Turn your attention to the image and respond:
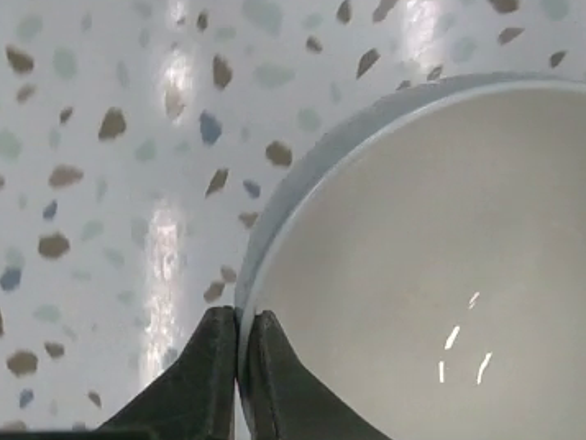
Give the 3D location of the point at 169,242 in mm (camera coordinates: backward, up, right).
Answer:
(-364, -13, -70)

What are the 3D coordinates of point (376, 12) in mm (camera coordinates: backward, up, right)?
(-366, 115, 46)

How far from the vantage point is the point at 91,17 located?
37.3cm

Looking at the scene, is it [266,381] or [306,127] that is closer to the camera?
[266,381]

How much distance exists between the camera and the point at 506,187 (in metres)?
0.160

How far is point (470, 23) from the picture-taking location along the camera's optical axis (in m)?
0.363

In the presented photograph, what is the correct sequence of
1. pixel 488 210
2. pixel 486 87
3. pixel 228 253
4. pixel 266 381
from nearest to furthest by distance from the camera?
pixel 266 381
pixel 486 87
pixel 488 210
pixel 228 253

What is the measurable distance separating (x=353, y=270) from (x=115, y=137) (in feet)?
0.800

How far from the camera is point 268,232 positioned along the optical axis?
14.3 centimetres

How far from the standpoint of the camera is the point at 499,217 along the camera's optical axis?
16.5 centimetres

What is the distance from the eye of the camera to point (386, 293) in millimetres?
170

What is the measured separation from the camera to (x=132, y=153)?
1.206ft

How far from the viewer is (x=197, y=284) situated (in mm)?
362

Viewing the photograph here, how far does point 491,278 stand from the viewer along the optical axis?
0.570ft

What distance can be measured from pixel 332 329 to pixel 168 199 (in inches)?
8.63

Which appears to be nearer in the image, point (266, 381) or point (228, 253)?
point (266, 381)

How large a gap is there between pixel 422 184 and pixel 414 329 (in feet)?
0.137

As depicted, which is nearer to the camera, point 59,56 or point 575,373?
point 575,373

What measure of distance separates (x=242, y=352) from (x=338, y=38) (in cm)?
27.5

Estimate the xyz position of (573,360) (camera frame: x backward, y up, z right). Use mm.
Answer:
(-174, -37, 74)

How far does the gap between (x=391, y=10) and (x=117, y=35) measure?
156mm

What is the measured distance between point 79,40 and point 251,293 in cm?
29.1

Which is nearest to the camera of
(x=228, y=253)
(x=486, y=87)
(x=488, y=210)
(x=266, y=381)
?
(x=266, y=381)
